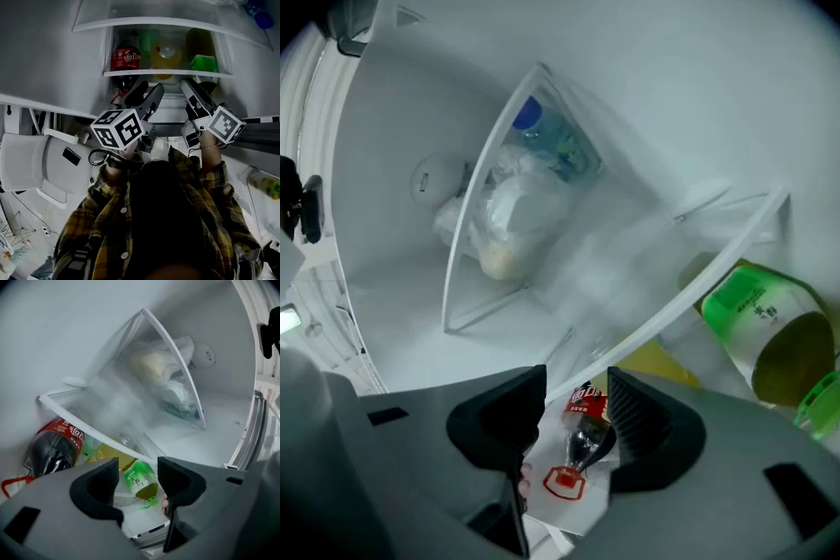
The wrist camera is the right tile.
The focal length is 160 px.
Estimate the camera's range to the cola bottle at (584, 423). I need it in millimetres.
209 millimetres

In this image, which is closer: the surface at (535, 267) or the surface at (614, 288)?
the surface at (614, 288)

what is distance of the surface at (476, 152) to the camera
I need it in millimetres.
284 millimetres

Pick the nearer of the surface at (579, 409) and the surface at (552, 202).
the surface at (579, 409)

